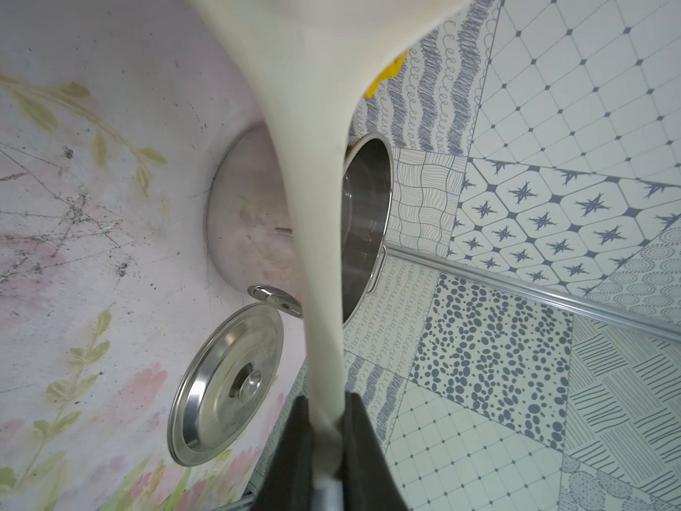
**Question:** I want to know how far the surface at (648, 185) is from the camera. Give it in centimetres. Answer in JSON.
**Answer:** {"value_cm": 48.6}

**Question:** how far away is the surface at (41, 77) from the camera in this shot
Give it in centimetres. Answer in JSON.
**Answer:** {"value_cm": 19.1}

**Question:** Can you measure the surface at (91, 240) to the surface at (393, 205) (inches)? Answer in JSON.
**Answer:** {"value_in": 26.6}

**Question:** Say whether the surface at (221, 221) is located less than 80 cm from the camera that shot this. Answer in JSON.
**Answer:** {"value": true}

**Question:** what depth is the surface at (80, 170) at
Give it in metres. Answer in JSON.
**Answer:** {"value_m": 0.227}

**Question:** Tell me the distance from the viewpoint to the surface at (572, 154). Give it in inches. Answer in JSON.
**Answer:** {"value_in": 19.5}

